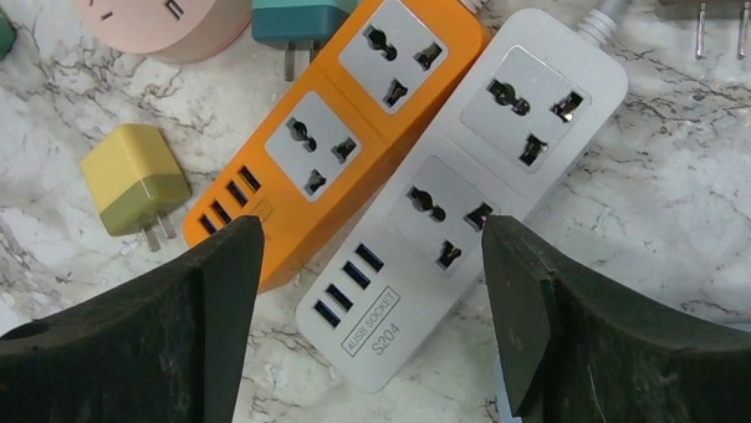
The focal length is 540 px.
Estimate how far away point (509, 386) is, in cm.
12.0
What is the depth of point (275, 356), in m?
0.265
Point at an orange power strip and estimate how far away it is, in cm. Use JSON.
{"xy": [322, 153], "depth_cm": 21.7}
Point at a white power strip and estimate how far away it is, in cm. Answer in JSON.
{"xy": [539, 95], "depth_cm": 18.6}
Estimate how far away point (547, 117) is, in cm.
18.5
